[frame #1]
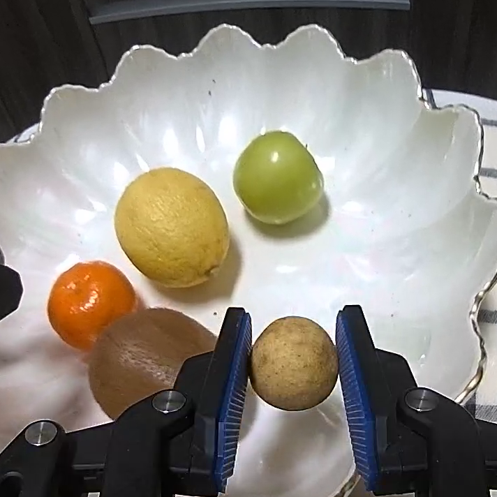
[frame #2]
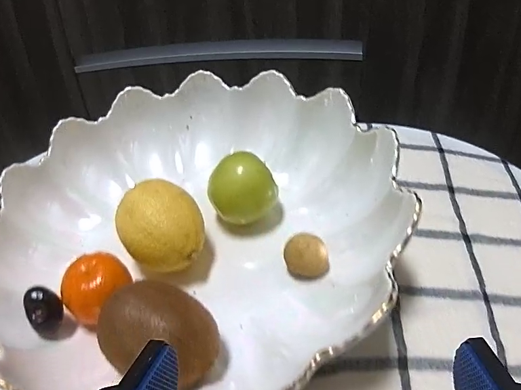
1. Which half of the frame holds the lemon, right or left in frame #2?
left
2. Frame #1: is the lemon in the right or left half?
left
